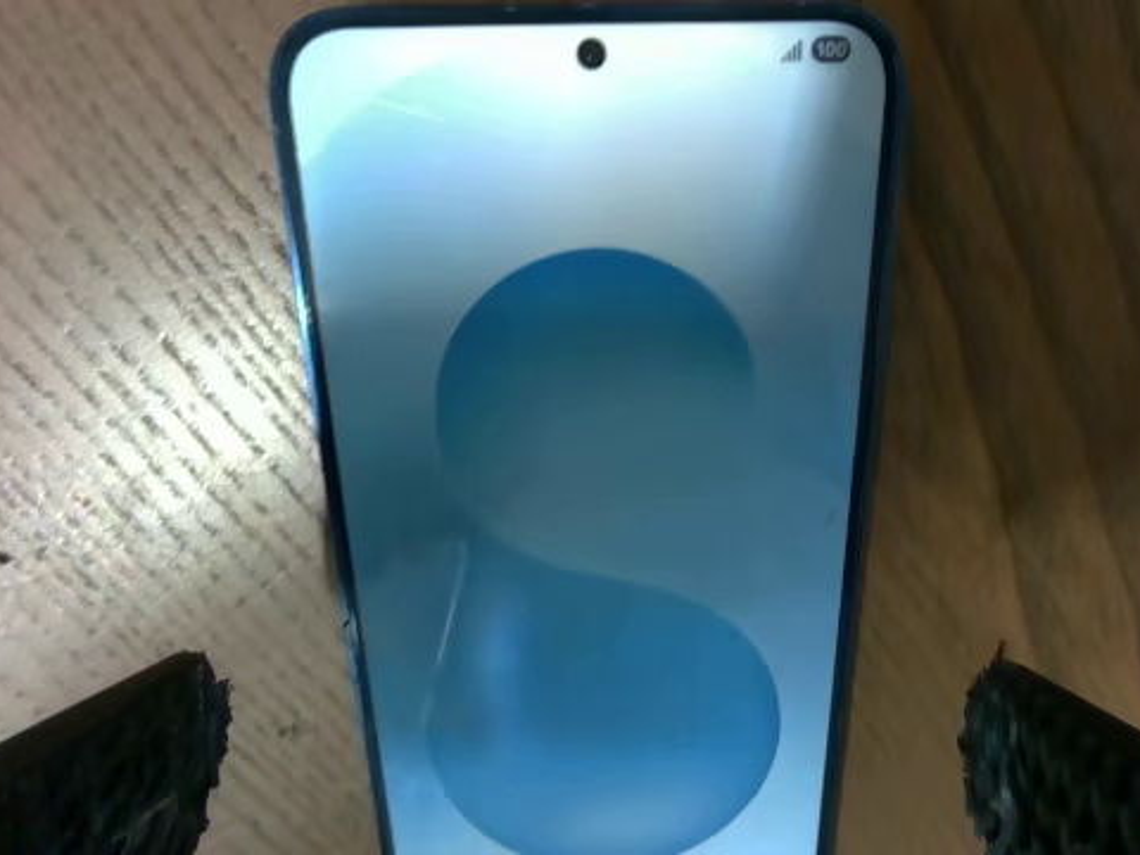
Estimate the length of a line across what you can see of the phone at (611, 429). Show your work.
Actual span ~ 7.8 cm
Opposite edges: (319, 429), (875, 429)
Span in pixels = 875 - 319 = 556 px
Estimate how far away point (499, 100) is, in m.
0.093
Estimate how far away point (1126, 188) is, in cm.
11.0
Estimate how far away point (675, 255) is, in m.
0.100
